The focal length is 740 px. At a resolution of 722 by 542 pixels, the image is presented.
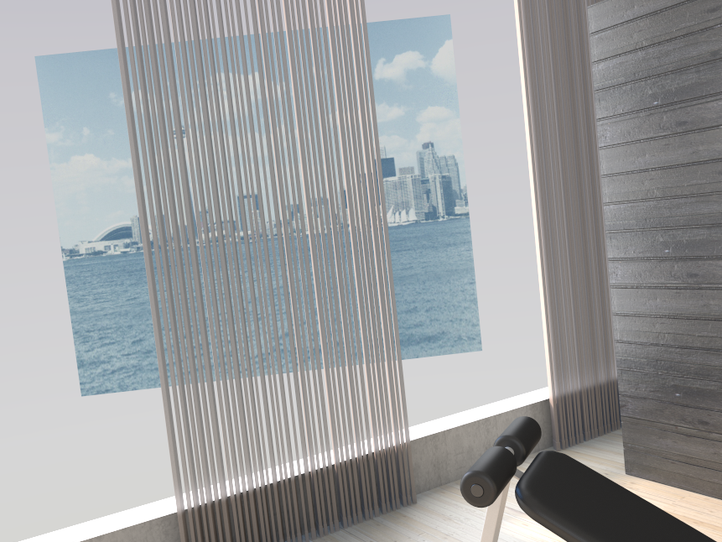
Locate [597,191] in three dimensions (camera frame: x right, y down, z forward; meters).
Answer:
(1.29, -0.43, 4.09)

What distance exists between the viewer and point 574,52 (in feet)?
13.0

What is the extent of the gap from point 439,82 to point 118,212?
49.1ft

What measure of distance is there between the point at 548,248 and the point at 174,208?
6.52 ft

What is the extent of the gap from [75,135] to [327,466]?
31.6 m

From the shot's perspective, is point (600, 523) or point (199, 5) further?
point (199, 5)

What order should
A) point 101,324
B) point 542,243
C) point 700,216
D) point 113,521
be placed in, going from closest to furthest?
point 113,521, point 700,216, point 542,243, point 101,324

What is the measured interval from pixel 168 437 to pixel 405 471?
113 centimetres

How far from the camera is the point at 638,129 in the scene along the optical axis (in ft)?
10.5

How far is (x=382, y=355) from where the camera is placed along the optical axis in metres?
3.30

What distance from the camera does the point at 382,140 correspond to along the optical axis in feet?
106

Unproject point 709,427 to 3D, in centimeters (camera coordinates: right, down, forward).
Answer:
(144, 65, 310)

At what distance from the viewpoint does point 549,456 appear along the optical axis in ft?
5.95

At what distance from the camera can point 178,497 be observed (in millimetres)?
2782

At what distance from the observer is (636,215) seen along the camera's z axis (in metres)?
3.27

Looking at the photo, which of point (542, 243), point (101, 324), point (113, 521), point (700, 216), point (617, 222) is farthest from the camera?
point (101, 324)

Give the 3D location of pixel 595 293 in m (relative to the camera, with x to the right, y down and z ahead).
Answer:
(1.28, 0.12, 4.08)

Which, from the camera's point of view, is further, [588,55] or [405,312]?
[405,312]

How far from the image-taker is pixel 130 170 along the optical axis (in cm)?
3187

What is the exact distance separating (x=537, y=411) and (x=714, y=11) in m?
2.07

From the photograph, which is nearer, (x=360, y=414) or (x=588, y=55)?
(x=360, y=414)

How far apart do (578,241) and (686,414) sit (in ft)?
3.75

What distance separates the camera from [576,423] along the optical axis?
3.98m
